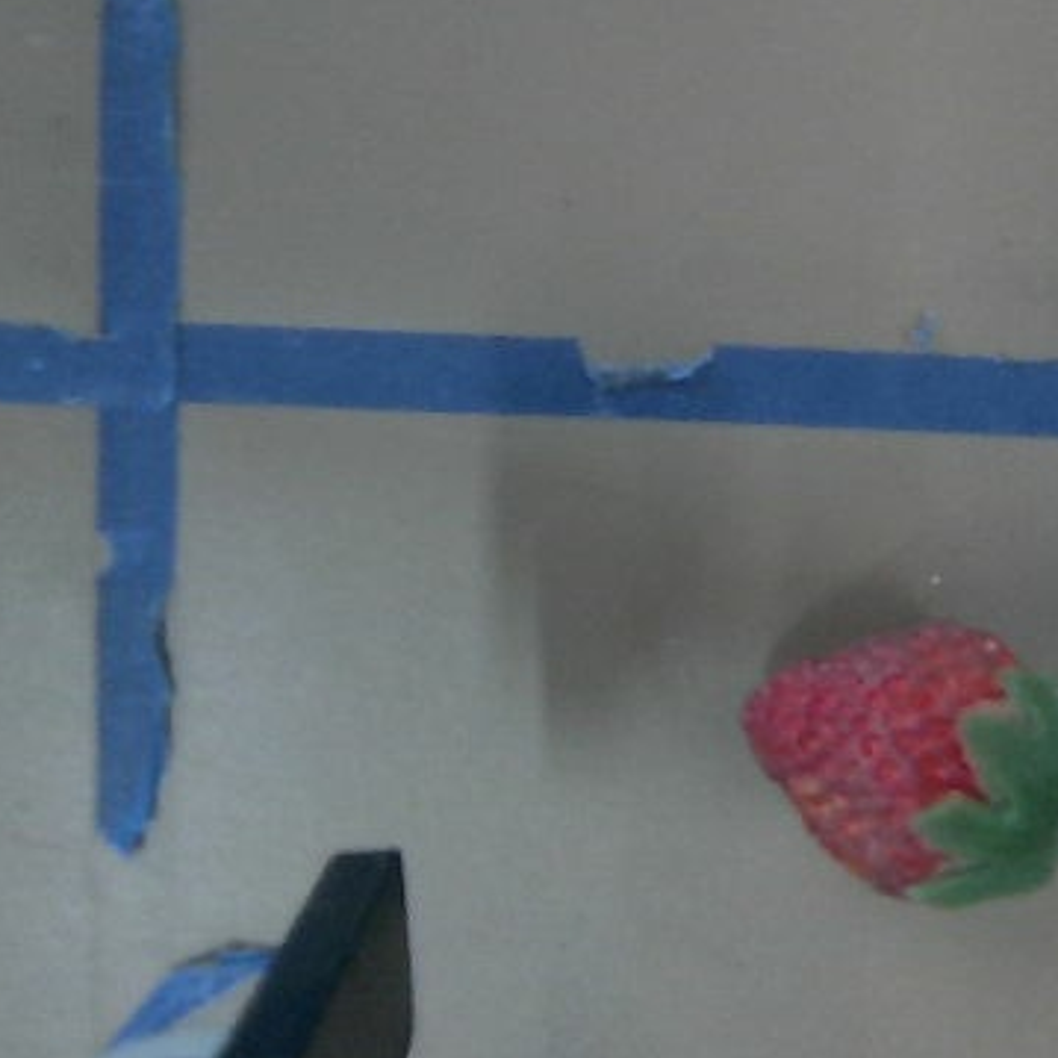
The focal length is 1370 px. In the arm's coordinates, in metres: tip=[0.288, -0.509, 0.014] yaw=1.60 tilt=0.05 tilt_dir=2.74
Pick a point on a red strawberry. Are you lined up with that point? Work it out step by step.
Red strawberry: pixel (926, 758)
Spot straight below the gripper: (804, 817)
Error right in the image ≈ 0.012 m
Error up in the image ≈ 0.018 m
Image right, in the arm's axes = (cos(yaw), sin(yaw)) = (cos(1.60), sin(1.60)) = (-0.029, 1.000)
Image up, in the arm's axes = (-sin(yaw), cos(yaw)) = (-1.000, -0.029)
Move = error right × image right + error up × image up = 0.012 × (-0.029, 1.000) + 0.018 × (-1.000, -0.029) = (-0.018, 0.011) m
Goal = tip + move = (0.288, -0.509) + (-0.018, 0.011) = (0.270, -0.498) m
Length of the move = √((-0.018)² + 0.011²) = 0.021 m
Lined up (within 0.02 m)? 0.021 ≥ 0.02, so no
